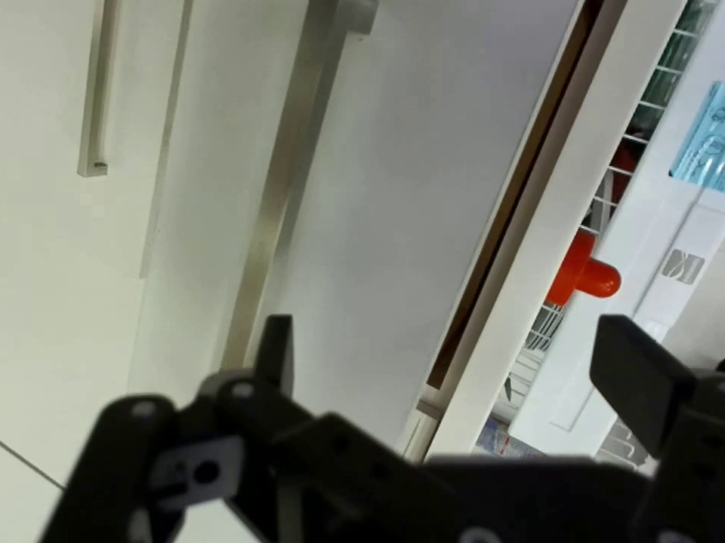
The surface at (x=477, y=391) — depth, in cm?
54 cm
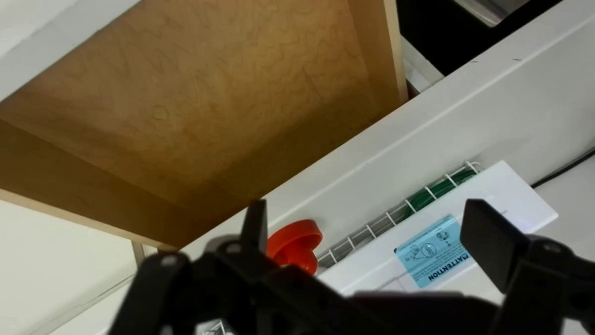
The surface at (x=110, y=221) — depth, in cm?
41 cm
